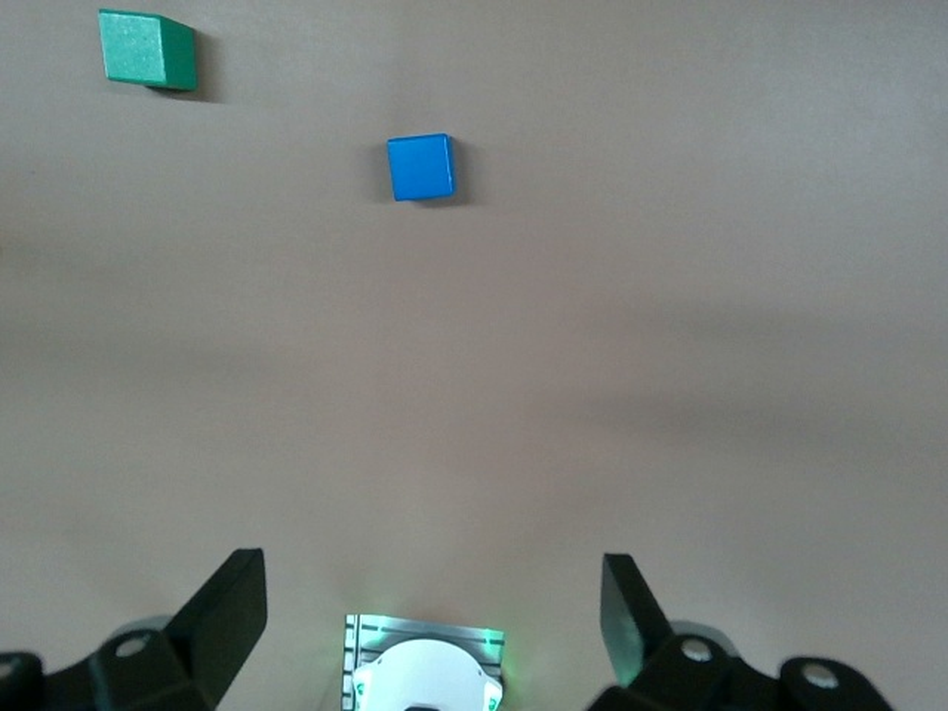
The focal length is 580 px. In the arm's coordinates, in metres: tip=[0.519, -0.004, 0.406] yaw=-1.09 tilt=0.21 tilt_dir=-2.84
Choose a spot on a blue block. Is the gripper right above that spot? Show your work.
Blue block: pixel (419, 159)
Where the gripper would land: (478, 285)
Offset right in the picture ~ -0.045 m
Offset up in the picture ~ 0.114 m
Picture right, in the arm's axes = (cos(yaw), sin(yaw)) = (cos(-1.09), sin(-1.09)) = (0.462, -0.887)
Picture up, in the arm's axes = (-sin(yaw), cos(yaw)) = (0.887, 0.462)
Move = offset right * picture right + offset up * picture up = -0.045 * (0.462, -0.887) + 0.114 * (0.887, 0.462) = (0.080, 0.093) m
Goal = tip + move = (0.519, -0.004) + (0.080, 0.093) = (0.599, 0.089) m
Length of the move = sqrt(0.080**2 + 0.093**2) = 0.123 m
Lined up (within 0.02 m)? 0.123 >= 0.02, so no
